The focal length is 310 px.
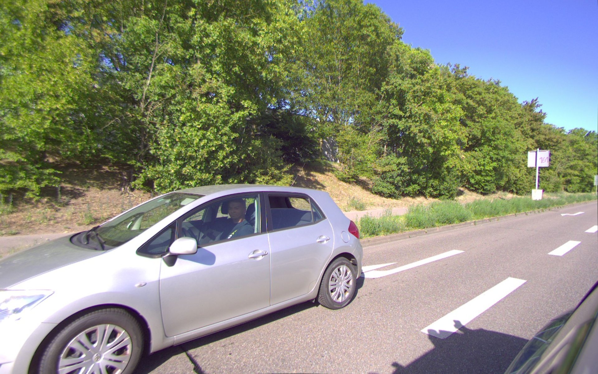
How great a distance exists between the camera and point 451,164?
20.3 meters

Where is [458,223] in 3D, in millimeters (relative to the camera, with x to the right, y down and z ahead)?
(6154, 1435, 11610)

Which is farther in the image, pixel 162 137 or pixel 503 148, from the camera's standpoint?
pixel 503 148

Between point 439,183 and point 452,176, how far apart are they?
4.43 ft

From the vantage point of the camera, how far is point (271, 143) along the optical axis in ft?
47.9

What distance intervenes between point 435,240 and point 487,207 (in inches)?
267

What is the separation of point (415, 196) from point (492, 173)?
41.1 ft

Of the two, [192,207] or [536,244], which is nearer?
[192,207]

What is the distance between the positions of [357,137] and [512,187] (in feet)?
76.5

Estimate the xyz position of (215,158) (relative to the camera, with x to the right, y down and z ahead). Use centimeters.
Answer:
(-261, -78, 1013)

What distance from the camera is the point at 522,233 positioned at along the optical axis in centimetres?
998

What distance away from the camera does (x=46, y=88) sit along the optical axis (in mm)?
7583

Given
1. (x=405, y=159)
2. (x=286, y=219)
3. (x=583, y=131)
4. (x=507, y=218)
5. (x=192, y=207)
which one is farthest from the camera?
(x=583, y=131)

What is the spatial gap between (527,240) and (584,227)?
549cm

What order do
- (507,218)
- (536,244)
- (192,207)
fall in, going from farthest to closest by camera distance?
1. (507,218)
2. (536,244)
3. (192,207)

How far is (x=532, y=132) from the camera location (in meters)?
34.5

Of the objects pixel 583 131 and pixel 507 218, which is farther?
pixel 583 131

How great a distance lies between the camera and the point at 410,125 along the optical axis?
1632 cm

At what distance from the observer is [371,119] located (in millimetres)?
21629

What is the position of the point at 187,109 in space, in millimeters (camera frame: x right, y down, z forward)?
(-3547, -2348, 10237)

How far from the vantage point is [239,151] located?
11.0 metres

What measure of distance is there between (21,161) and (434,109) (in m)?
18.1

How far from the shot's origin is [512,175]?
31.9 meters
